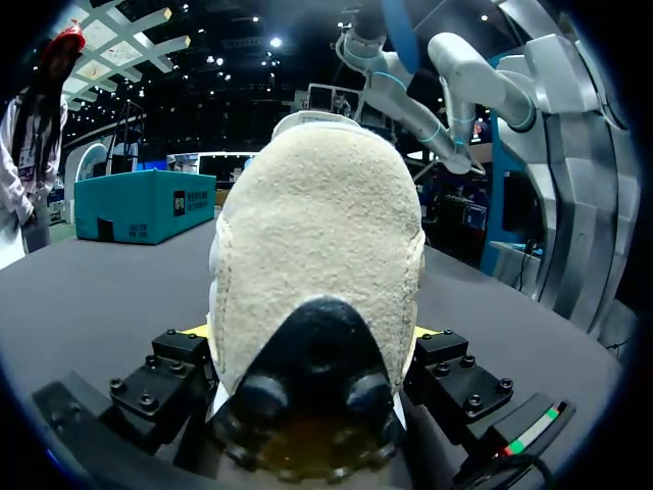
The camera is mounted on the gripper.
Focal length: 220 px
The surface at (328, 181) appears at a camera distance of 6.3 cm.
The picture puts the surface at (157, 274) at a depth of 21.5 cm.
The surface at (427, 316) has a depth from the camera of 18.2 cm.
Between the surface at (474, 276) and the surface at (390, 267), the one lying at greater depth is the surface at (474, 276).
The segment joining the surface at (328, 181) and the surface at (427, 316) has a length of 18.0 cm.
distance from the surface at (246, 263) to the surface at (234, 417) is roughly 4.6 cm
